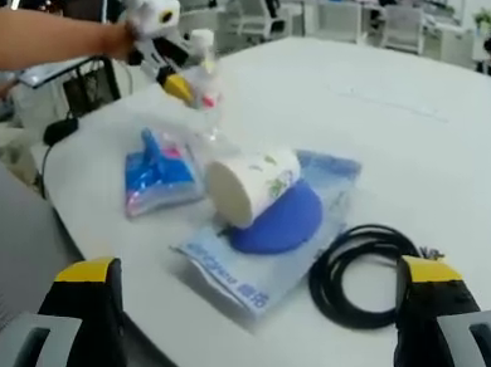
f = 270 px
the paper cup physical width (centimetres): 6
the paper cup z distance from camera (centimetres): 23
approx. length of the paper cup (centimetres): 9
